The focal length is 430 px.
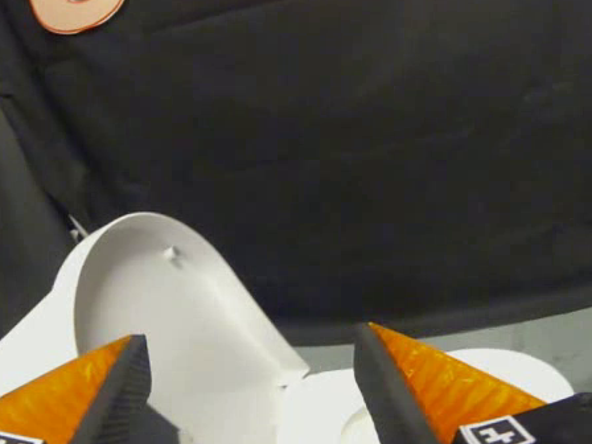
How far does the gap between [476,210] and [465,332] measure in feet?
1.51

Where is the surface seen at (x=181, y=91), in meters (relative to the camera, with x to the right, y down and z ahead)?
(-0.258, -0.337, 0.916)

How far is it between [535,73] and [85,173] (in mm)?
1203

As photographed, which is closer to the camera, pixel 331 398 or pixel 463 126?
pixel 331 398

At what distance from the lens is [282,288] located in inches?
47.15

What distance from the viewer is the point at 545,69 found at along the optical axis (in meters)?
0.82

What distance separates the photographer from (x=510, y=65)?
32.56 inches

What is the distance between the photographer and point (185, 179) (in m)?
1.04

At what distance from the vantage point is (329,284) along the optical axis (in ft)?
3.84

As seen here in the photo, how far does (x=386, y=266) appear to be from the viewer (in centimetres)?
111.9

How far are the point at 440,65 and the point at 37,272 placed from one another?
3.759ft

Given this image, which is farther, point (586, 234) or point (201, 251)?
point (586, 234)

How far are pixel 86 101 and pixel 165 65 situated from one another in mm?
253

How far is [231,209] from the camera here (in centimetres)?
107.2

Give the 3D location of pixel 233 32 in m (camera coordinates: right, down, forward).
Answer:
(-0.127, -0.460, 0.831)

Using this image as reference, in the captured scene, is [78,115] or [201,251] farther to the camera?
[78,115]

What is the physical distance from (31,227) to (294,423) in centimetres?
86.1

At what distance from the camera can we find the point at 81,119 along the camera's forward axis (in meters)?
0.99

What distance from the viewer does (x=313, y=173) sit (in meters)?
0.99

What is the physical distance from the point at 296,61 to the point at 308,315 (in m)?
0.80

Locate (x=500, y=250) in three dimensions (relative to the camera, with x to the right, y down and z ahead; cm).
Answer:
(54.1, 10.1, 106.0)
